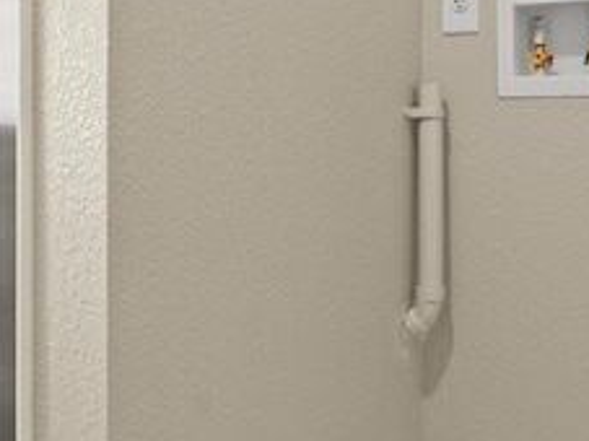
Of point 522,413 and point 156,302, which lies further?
point 522,413

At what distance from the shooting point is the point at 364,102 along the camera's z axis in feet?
4.95

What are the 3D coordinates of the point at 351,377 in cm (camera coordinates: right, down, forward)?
(12, 29, 154)

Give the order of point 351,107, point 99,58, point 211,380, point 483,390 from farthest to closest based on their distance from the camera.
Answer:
point 483,390 > point 351,107 > point 211,380 > point 99,58

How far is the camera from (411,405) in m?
1.80

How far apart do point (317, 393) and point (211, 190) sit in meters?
0.49

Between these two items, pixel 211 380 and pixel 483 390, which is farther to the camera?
pixel 483 390

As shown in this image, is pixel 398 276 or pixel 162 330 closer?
pixel 162 330

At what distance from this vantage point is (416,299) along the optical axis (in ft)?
5.63

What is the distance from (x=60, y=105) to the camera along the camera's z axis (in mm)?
995

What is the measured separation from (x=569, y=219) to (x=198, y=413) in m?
0.89

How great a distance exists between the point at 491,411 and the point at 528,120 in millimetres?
650

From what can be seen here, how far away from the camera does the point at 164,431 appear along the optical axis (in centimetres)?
109

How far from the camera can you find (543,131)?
5.29 ft

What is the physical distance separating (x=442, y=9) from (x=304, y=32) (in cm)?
52

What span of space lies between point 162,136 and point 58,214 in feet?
0.52

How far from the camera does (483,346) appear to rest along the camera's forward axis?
1751 millimetres

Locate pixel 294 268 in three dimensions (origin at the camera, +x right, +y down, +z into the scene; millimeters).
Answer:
(5, 74, 1333)

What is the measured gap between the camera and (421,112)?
64.7 inches

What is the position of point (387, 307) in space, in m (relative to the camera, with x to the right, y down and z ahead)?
(0.20, 0.18, 1.68)

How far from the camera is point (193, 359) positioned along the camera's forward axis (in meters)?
1.13

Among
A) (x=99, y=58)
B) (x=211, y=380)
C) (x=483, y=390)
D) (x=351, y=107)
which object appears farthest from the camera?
(x=483, y=390)

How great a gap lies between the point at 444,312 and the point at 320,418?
48 cm
